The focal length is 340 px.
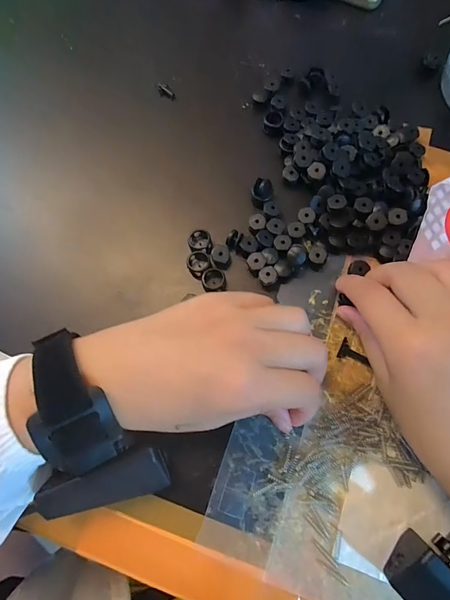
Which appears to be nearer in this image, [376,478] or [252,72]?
[376,478]

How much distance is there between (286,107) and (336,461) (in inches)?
10.66

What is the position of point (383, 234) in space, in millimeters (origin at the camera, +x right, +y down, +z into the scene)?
(115, -47, 248)

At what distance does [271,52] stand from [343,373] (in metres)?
0.290

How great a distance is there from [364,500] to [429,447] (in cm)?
6.4

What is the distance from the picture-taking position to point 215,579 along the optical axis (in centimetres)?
20.0

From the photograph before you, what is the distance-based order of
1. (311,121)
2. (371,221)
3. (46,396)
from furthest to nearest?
(311,121), (371,221), (46,396)

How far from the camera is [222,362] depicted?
0.172 meters

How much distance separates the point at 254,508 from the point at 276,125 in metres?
0.282

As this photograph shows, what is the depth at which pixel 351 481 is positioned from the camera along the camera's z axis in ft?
0.701

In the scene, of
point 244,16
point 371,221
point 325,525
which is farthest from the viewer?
point 244,16

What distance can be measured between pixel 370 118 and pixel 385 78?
0.180 feet

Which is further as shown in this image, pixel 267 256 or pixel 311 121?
pixel 311 121

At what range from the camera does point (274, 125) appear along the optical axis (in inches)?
11.07

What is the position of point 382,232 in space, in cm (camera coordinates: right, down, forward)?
(11.4, -4.9, 24.8)

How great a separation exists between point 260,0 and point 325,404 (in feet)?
1.238

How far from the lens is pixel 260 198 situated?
0.259 m

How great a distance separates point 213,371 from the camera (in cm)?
17.0

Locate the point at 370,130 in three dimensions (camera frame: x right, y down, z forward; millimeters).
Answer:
(117, -136, 276)

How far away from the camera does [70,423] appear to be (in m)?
0.160

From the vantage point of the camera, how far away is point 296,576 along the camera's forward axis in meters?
0.199

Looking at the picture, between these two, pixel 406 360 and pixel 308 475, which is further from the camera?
pixel 308 475

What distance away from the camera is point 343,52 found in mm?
308
